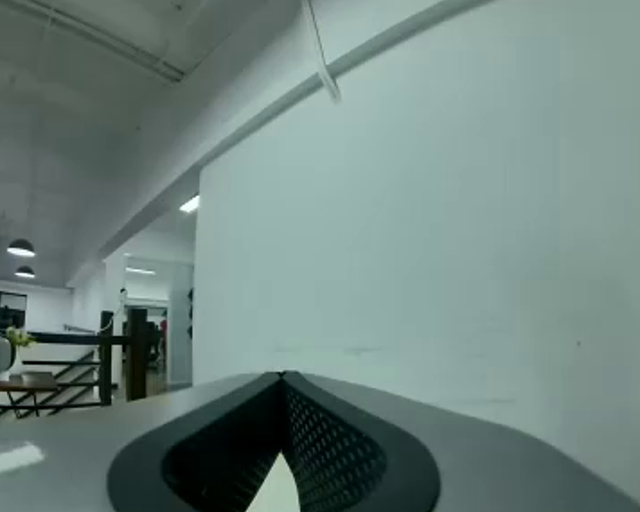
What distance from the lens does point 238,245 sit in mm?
1124

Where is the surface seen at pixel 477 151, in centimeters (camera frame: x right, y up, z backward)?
(40.5, 26.0, -62.1)

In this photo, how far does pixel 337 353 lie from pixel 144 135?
2.79m

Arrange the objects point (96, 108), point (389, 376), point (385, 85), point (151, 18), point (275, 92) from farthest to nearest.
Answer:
point (96, 108) → point (151, 18) → point (275, 92) → point (385, 85) → point (389, 376)

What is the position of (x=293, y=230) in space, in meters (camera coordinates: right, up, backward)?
(-0.091, 0.089, -0.947)

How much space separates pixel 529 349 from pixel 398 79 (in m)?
0.84

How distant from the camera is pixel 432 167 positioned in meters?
0.69

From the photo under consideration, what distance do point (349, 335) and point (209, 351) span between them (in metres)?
0.73

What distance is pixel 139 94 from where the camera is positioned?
2009 millimetres

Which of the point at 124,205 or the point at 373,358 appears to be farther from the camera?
the point at 124,205

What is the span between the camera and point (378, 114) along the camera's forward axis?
0.80m

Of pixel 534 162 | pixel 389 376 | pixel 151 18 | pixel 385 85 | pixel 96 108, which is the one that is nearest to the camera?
pixel 534 162

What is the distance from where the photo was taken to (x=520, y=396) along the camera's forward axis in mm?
494

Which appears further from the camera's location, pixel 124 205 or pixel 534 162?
pixel 124 205

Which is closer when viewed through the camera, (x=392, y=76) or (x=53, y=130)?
(x=392, y=76)

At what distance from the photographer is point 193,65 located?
177.6 centimetres

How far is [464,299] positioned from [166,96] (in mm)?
2837

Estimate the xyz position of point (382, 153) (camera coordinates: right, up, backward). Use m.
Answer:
(0.191, 0.307, -0.781)

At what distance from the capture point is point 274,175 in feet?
3.45

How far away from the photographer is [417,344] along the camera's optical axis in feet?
2.14

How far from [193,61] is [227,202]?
1524 millimetres

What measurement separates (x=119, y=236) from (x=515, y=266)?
10.513ft

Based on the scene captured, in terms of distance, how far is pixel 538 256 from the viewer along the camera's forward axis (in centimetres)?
51.8
